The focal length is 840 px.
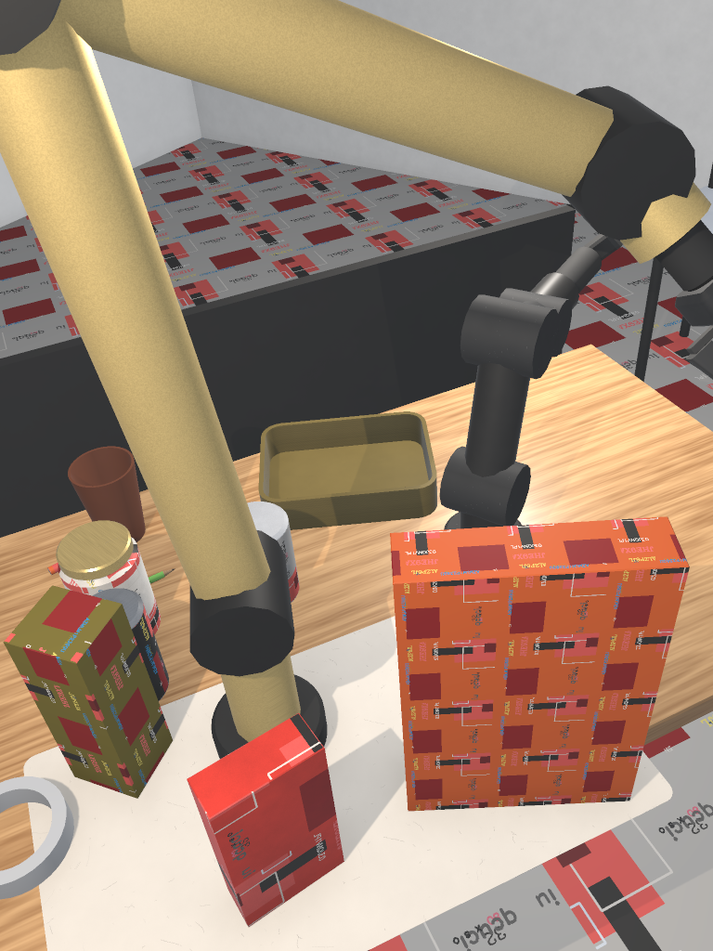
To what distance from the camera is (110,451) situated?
1.03 metres

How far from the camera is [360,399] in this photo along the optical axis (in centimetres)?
131.0

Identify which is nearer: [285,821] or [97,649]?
[285,821]

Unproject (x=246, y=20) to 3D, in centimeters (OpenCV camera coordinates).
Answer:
(-5.7, -23.4, 43.2)

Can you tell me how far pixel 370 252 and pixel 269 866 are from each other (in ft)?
9.14

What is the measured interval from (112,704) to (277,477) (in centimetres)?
46.6

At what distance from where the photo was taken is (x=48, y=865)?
723 millimetres

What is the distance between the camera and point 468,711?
65.5 centimetres

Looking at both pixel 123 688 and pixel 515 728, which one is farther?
pixel 123 688

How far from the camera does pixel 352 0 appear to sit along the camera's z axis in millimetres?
3458

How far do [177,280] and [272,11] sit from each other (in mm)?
2791

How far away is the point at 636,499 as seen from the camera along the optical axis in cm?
104.5

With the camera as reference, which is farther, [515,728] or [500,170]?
[515,728]

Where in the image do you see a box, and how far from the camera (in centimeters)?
(531, 658), 61.4 centimeters

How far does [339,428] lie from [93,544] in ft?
1.32

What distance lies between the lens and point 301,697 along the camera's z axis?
811mm

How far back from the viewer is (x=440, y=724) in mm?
666

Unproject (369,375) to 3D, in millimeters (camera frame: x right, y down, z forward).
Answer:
(21, -154, 1291)
